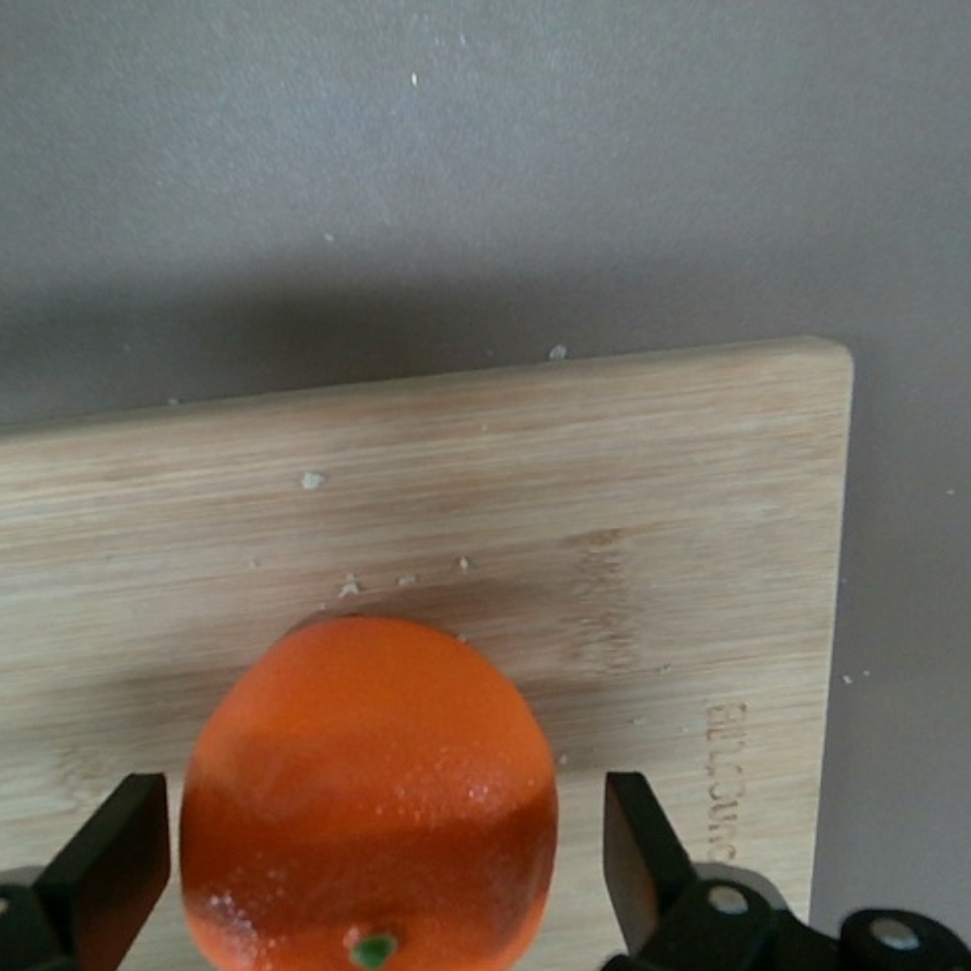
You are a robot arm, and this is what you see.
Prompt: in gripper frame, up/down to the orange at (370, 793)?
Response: Up: 1.6cm

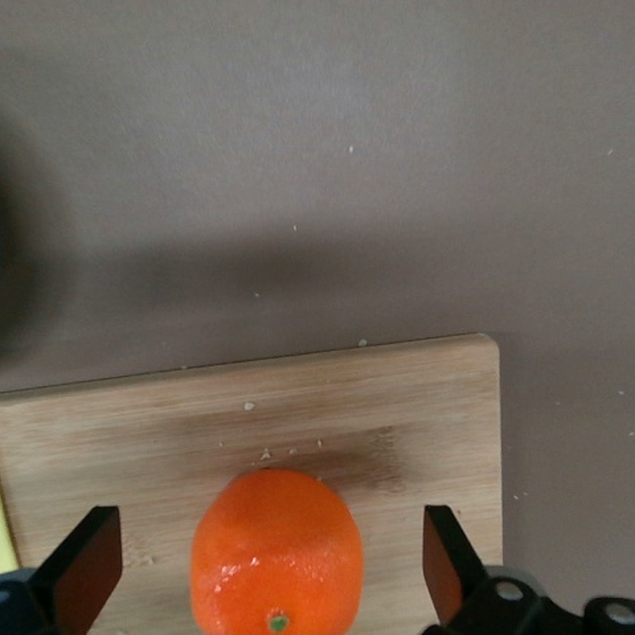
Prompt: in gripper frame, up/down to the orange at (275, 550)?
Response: Down: 2.4cm

